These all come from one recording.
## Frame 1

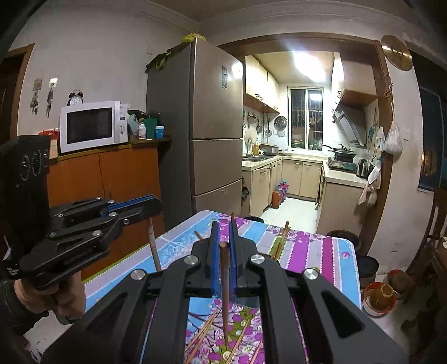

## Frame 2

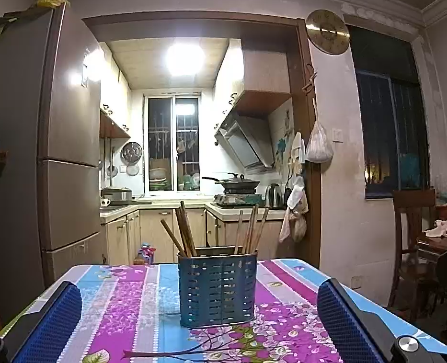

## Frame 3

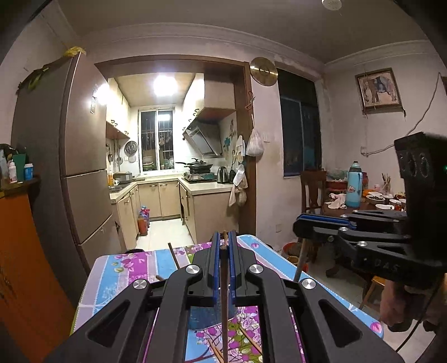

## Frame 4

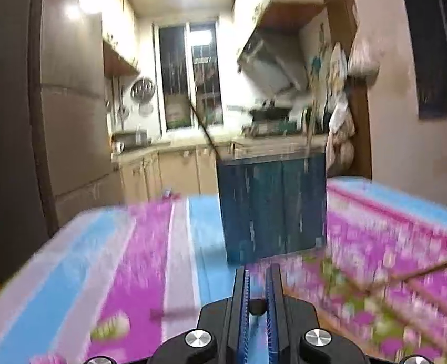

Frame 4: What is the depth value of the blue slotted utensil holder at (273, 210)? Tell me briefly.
Close to 0.40m.
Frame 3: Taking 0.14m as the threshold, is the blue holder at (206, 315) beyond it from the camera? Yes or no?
yes
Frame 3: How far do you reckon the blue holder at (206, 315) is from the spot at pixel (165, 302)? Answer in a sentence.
I get 0.35m.
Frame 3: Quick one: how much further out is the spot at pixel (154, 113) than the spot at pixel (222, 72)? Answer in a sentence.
It's 1.65m farther away.
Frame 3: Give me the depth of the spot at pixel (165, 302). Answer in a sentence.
It's 0.05m away.
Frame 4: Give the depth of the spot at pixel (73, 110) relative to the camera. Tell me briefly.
Around 1.04m.
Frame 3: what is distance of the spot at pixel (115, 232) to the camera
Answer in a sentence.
The depth is 1.12m.
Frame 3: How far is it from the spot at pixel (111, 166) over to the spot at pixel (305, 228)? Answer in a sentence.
The distance is about 3.38m.
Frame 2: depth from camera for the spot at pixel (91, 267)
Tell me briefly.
Somewhere near 0.85m.
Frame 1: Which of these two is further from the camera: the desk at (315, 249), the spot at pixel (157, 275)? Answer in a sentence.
The desk at (315, 249) is deeper.
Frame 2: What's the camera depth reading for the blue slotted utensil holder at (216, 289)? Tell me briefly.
About 0.50m from the camera.
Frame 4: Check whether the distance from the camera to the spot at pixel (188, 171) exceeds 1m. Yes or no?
yes
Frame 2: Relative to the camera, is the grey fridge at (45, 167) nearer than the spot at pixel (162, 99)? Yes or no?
yes
